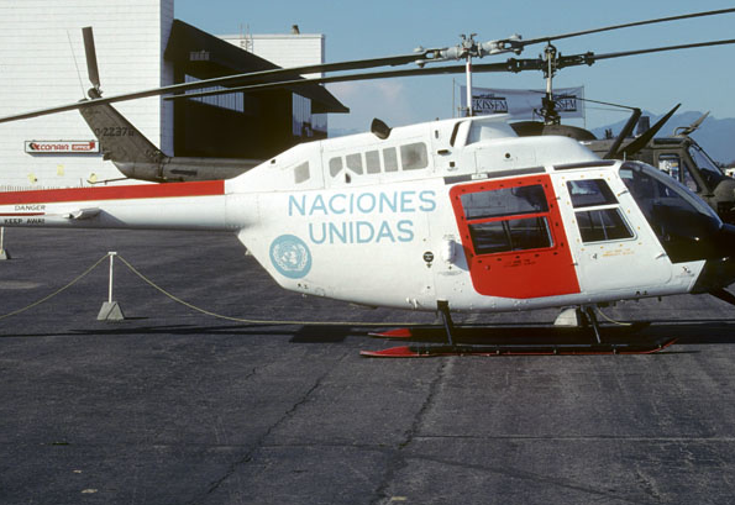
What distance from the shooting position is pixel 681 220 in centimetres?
1250

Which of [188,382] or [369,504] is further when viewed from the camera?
[188,382]

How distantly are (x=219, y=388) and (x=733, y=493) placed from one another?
230 inches

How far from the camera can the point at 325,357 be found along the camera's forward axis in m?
12.7

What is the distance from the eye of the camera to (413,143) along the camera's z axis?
13050 mm

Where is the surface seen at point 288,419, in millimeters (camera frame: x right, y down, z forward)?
(-764, 1611, 9499)

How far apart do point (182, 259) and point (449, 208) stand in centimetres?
1650

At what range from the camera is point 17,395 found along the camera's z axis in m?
10.7

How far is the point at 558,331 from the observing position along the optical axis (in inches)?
542

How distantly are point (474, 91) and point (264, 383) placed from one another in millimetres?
53226

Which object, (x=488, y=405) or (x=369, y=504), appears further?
(x=488, y=405)

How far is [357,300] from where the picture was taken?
44.4 ft

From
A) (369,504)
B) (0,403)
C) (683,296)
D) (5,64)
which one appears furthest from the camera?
(5,64)

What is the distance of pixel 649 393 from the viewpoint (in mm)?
10341

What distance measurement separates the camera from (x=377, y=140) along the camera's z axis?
13238 millimetres

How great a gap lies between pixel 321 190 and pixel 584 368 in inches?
172

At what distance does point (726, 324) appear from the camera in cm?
1508

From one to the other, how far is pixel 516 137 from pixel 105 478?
7536mm

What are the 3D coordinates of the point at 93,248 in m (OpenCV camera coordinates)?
(-9.05, -0.14, 32.19)

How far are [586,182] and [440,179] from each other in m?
1.92

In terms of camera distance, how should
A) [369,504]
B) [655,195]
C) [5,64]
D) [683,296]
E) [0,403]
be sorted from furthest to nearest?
1. [5,64]
2. [683,296]
3. [655,195]
4. [0,403]
5. [369,504]

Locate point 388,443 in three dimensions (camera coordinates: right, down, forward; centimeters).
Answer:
(19, 167, 854)

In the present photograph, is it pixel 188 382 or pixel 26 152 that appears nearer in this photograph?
pixel 188 382
